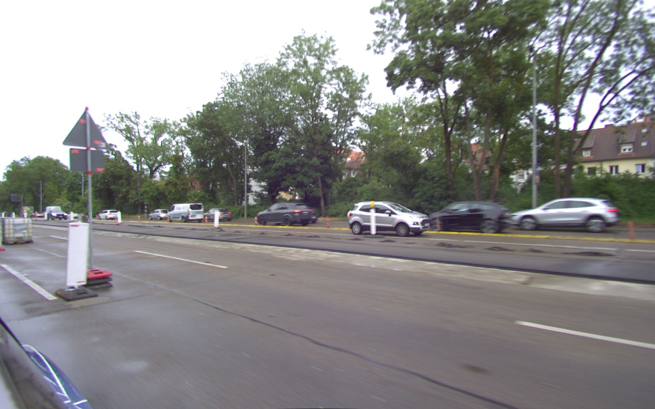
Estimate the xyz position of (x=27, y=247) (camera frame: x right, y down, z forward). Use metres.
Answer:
(-12.99, 1.91, 14.98)

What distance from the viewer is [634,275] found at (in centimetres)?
658

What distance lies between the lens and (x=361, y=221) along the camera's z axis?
16.8 metres

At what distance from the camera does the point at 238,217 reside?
3904 centimetres

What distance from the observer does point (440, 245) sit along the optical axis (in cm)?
1185

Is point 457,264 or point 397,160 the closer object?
point 457,264

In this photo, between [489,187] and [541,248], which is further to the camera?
[489,187]

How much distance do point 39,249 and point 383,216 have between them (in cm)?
1493

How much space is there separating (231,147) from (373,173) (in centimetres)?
1914

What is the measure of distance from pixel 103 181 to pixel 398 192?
51.4m

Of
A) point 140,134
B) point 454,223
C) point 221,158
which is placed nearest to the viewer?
point 454,223

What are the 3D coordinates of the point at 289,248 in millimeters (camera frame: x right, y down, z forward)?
(-1239, 1624, 12641)

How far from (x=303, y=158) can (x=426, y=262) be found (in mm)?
25549

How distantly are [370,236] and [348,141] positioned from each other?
18.7m

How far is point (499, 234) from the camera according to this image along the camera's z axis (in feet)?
49.1

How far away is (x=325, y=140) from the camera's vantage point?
107 ft

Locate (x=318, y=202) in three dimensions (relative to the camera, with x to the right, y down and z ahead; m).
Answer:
(-0.38, -0.02, 35.74)

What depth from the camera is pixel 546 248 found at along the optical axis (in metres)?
10.5

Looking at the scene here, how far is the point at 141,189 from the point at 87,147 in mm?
56935

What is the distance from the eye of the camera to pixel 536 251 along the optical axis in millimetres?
10035

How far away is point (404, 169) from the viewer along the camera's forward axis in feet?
86.4

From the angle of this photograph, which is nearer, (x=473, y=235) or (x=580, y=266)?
(x=580, y=266)

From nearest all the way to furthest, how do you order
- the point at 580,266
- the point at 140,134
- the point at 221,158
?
the point at 580,266 → the point at 221,158 → the point at 140,134
